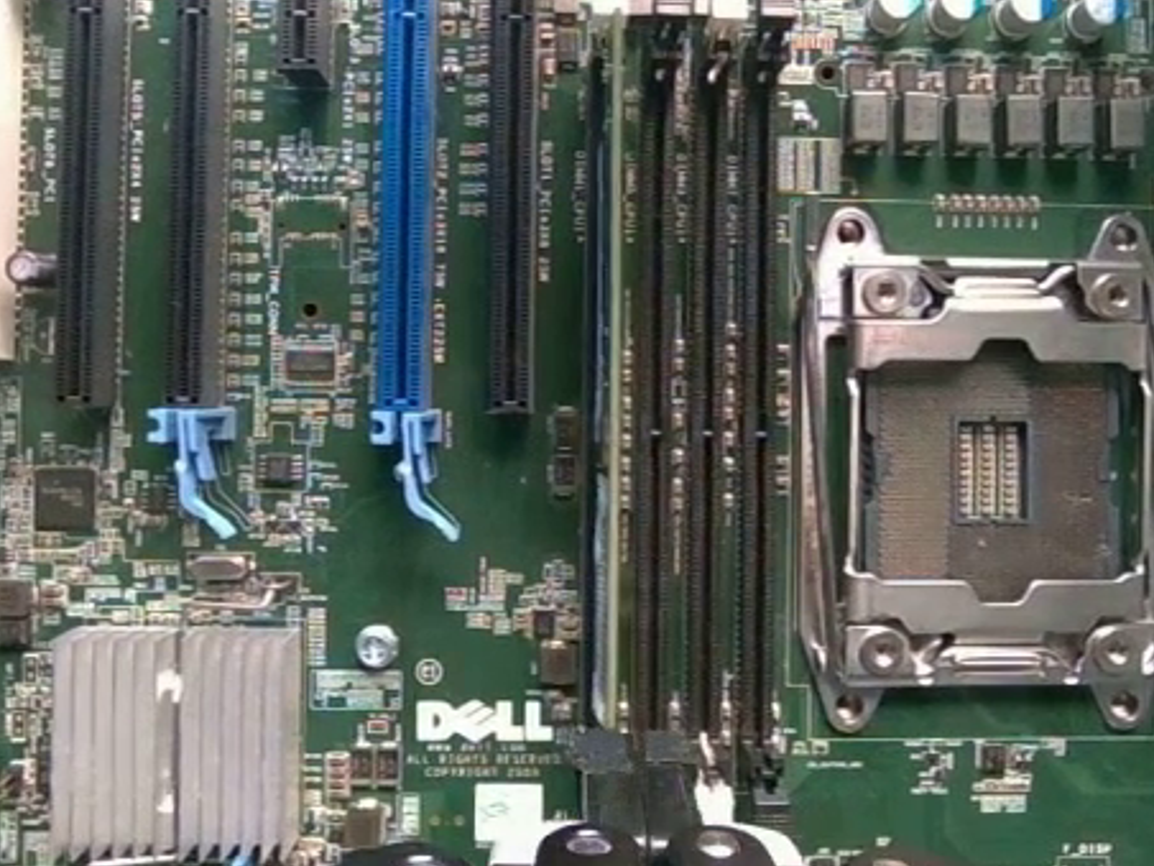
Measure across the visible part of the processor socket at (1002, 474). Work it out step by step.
True size ≈ 8.4 cm
Edge pixels: (1002, 261), (1002, 685)
Size in the image = 685 - 261 = 424 px
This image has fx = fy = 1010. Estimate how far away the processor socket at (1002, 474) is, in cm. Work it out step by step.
Distance = focal length · true size / size in the image = 1010 · 8.4 / 424 = 20.0 cm
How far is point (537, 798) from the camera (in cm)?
19.9
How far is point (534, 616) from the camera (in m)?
0.199
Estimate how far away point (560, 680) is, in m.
0.199
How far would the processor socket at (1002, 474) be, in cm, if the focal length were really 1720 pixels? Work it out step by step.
Distance = focal length · true size / size in the image = 1720 · 8.4 / 424 = 34.1 cm
